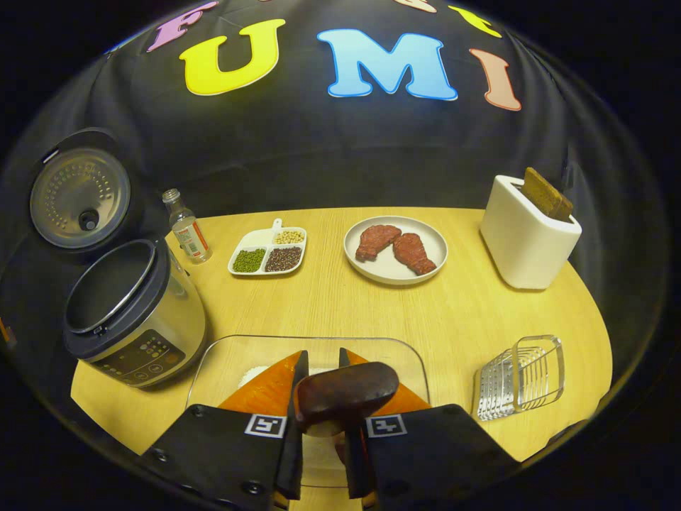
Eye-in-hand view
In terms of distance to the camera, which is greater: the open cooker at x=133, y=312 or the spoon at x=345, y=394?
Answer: open cooker
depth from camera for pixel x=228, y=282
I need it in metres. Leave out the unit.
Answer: 0.404
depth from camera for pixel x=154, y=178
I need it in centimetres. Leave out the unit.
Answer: 53.0
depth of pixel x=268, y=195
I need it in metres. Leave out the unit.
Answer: 0.614
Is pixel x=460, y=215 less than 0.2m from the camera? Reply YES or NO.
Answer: NO
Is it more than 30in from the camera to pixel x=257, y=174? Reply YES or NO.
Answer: NO
